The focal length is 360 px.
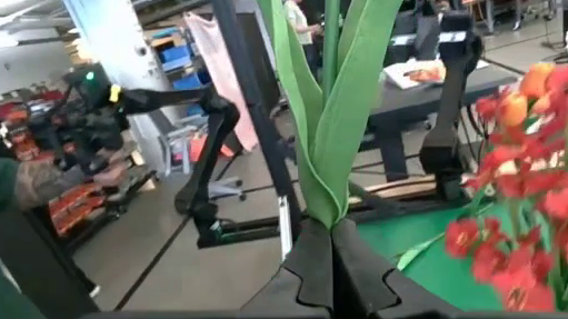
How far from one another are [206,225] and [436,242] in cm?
55.3

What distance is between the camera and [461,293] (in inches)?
22.49

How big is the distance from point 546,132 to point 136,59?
4717 mm

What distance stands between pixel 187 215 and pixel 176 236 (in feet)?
7.845

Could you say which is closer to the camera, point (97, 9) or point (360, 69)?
point (360, 69)

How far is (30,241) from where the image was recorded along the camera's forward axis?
6.401 feet

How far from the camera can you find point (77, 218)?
357.2 centimetres

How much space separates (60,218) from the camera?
344.0 centimetres

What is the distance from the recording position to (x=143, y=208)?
13.165 ft

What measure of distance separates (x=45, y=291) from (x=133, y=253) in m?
1.106

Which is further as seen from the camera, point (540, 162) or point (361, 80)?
point (540, 162)

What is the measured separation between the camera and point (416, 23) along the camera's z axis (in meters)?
0.531

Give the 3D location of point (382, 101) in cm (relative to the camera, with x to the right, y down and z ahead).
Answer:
(33.5, -19.4, 122.8)

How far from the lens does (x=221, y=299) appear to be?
6.973 ft

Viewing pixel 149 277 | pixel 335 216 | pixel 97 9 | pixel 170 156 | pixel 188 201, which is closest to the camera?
pixel 335 216

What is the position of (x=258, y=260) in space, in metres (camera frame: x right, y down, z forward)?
(-0.169, 0.676, 2.389)

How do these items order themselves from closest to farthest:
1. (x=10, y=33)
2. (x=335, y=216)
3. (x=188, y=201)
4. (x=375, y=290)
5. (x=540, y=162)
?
(x=375, y=290) < (x=335, y=216) < (x=540, y=162) < (x=188, y=201) < (x=10, y=33)

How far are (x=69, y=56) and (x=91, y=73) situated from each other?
5.444m

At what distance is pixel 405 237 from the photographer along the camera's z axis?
2.472ft

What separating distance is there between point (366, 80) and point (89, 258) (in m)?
3.675

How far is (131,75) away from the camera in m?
4.387

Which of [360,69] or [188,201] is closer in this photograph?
[360,69]

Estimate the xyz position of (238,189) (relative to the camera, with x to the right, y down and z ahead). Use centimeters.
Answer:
(-42.5, 28.6, 341.5)
